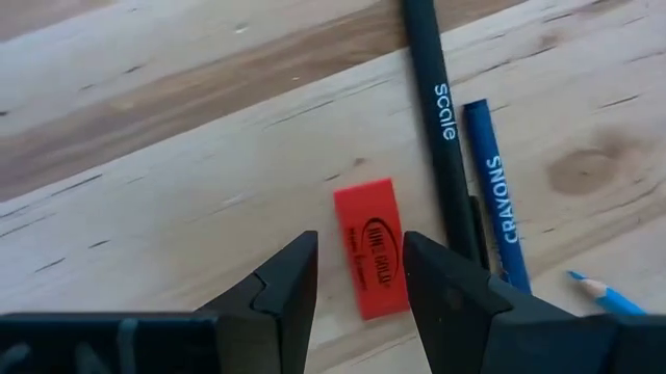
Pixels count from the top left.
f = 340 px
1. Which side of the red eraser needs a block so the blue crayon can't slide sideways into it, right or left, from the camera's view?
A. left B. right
B.
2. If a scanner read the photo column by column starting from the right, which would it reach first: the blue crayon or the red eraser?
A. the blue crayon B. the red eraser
A.
